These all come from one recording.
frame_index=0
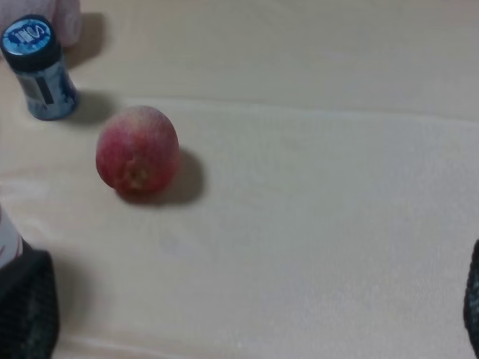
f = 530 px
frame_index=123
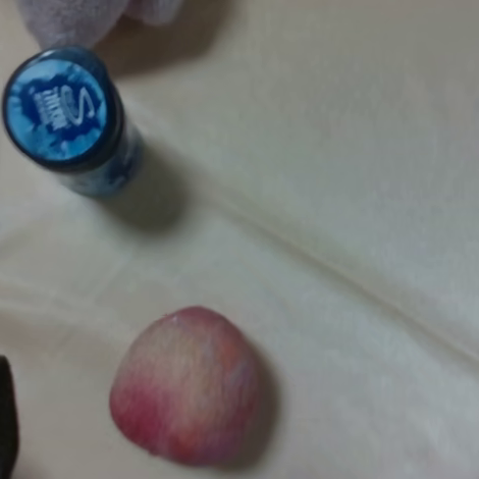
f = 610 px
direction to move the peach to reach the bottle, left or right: left
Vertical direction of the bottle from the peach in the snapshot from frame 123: up
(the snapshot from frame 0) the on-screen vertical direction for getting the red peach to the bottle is up
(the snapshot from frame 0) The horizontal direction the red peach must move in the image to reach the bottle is left.
